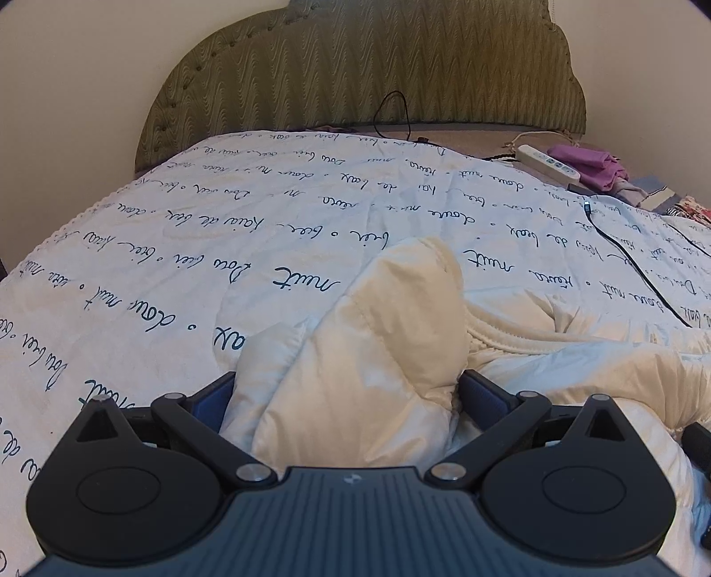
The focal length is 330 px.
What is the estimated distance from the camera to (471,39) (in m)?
0.774

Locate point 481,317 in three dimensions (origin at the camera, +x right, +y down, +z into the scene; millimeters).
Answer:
(65, 10, 157)

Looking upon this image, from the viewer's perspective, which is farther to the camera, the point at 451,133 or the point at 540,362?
the point at 451,133

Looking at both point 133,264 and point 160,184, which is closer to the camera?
point 133,264

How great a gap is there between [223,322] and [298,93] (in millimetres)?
684

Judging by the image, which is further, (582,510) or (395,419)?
(395,419)

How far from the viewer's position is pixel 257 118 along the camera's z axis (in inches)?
25.90

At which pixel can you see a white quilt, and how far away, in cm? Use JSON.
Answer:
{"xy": [177, 248], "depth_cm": 25.8}

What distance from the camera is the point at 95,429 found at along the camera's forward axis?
69 mm

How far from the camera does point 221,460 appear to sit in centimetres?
6.3

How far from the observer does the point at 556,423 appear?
7.9cm

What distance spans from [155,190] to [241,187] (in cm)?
11.4

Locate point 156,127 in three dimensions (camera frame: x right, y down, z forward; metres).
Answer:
(-0.412, -0.360, 0.550)

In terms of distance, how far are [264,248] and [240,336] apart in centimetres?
9.5

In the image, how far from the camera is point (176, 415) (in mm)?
79

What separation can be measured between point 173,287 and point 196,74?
1.939 feet

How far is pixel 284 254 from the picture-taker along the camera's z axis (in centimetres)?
25.3

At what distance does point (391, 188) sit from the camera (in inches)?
14.01

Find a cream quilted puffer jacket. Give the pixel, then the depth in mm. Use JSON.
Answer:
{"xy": [381, 355], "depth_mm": 113}
